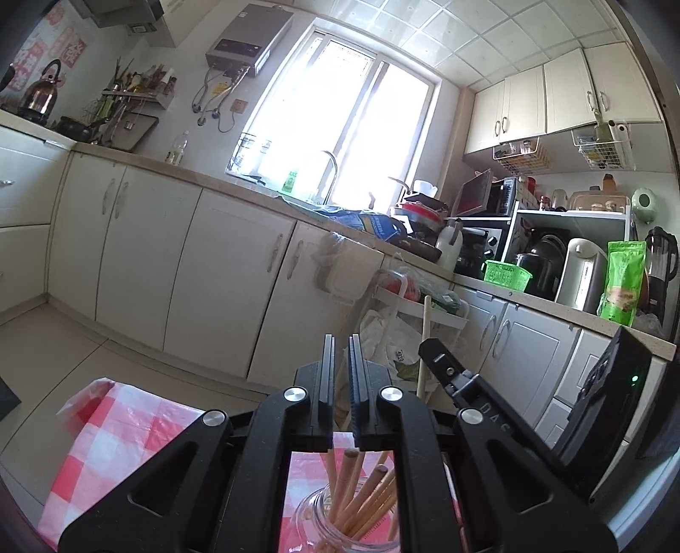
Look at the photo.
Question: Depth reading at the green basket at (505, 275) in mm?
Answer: 851 millimeters

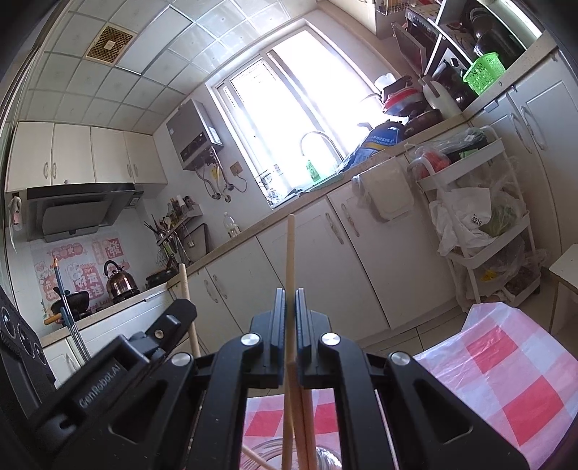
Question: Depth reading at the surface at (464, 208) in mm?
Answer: 521 millimeters

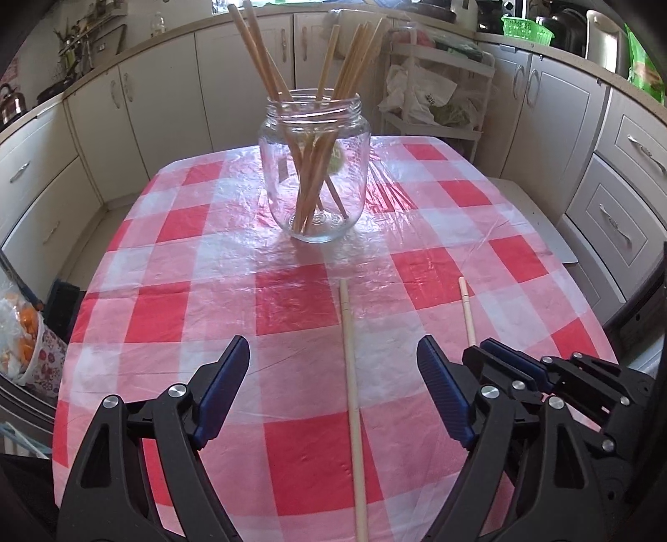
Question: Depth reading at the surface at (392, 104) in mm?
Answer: 705 millimeters

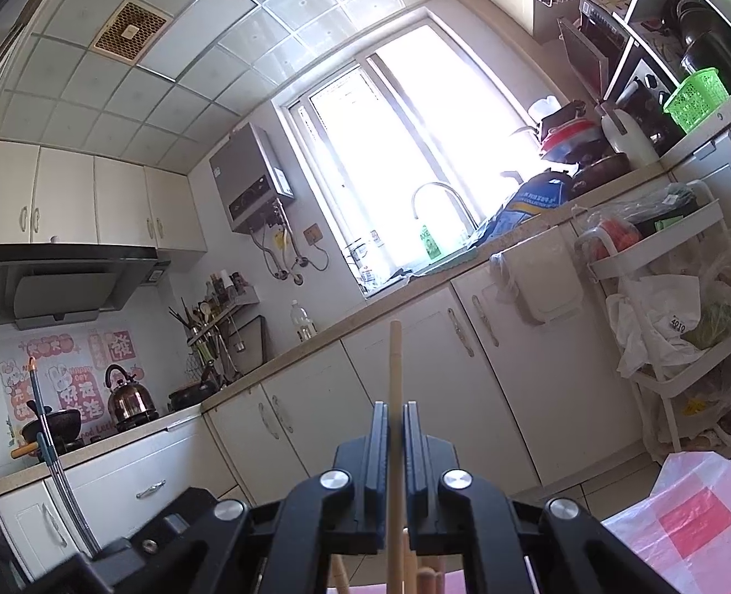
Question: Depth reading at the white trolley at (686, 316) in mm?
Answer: 430 millimeters

